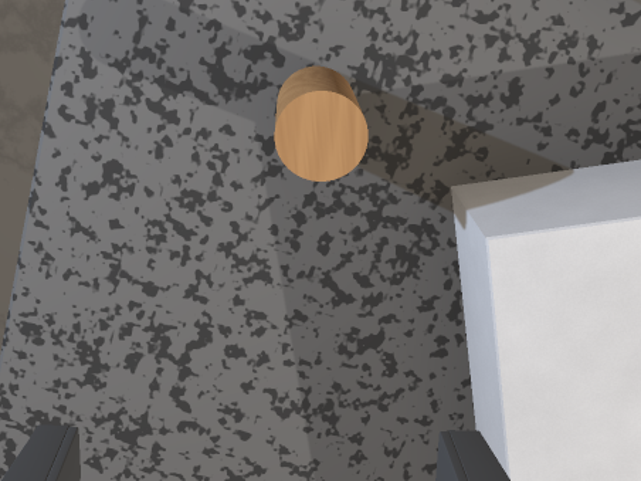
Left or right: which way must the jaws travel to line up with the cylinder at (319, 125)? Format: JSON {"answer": "right"}
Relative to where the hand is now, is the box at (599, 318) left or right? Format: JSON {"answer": "right"}
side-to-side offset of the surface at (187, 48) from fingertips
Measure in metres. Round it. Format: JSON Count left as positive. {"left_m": 0.03}
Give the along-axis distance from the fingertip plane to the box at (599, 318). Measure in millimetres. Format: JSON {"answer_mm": 139}
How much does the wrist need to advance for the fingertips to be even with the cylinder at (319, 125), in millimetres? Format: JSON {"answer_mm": 145}
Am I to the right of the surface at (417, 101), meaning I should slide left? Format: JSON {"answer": false}
